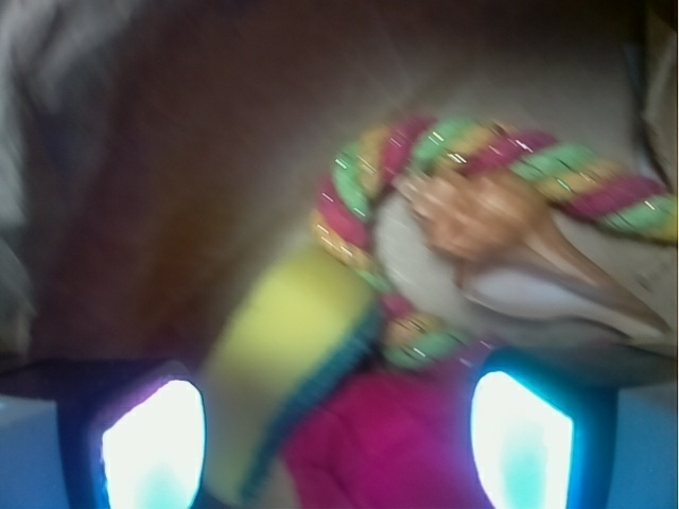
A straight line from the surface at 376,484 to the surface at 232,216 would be 9 centimetres long.
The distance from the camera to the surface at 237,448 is 8 centimetres.
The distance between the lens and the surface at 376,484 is 7 centimetres.
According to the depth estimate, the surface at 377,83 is 11 centimetres from the camera.
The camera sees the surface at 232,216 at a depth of 12 centimetres.
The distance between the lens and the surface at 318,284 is 8 centimetres.
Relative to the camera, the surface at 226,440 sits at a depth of 9 centimetres.
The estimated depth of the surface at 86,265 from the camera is 9 centimetres.
